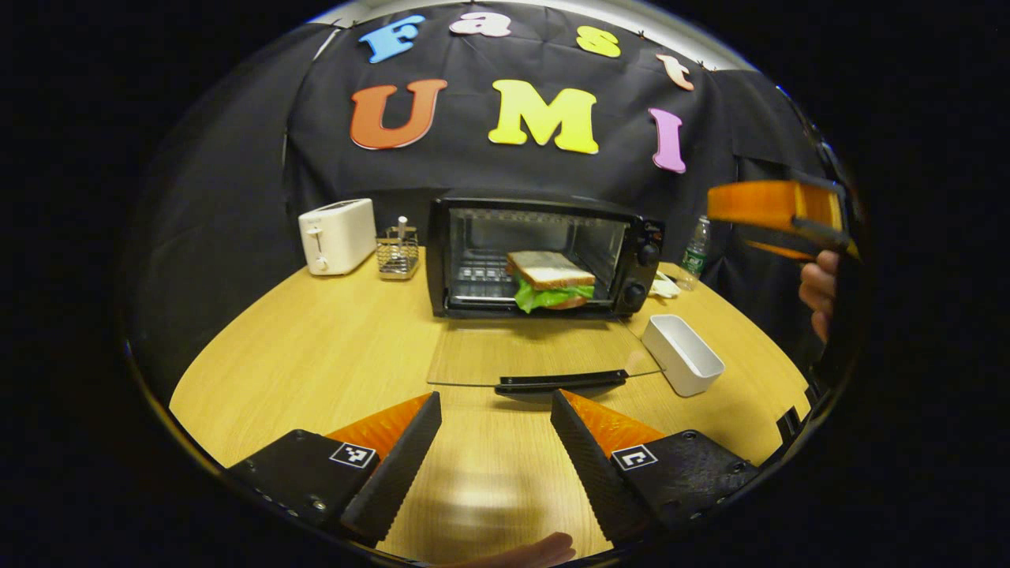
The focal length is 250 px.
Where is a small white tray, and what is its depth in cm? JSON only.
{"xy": [682, 340], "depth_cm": 28.5}
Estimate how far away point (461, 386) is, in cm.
24.7
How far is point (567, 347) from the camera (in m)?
0.315
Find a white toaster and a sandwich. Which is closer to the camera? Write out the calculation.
White toaster: at (334, 226), depth: about 39.8 cm
Sandwich: at (555, 282), depth: about 31.9 cm
Compare the depths: 31.9 < 39.8
Closer: sandwich
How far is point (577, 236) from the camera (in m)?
0.483
